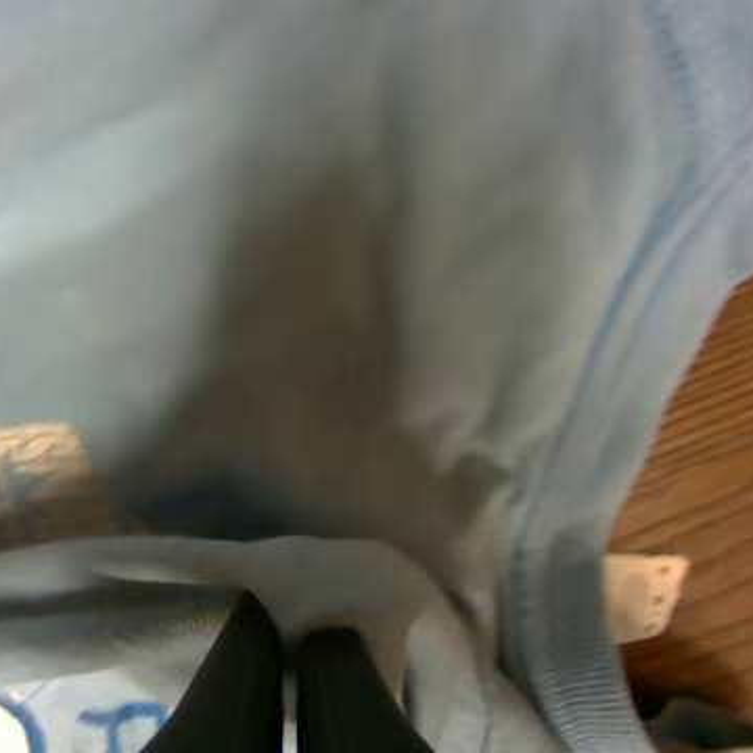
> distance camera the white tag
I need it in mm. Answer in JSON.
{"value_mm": 172}
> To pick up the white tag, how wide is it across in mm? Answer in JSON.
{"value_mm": 19}
